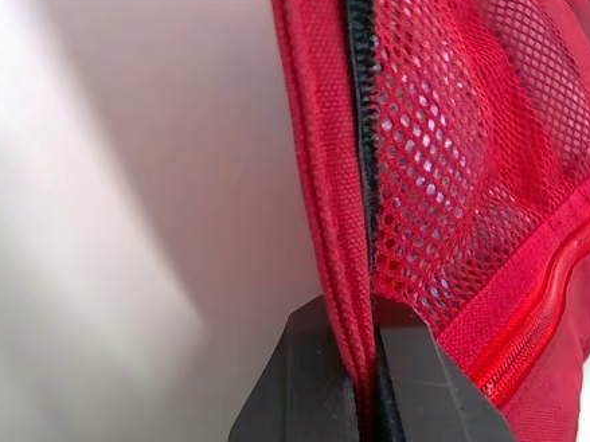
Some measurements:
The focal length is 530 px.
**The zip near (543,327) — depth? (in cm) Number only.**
12.8

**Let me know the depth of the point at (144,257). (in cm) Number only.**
8.3

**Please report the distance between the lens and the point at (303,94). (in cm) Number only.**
6.6

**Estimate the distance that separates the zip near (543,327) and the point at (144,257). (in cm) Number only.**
9.9

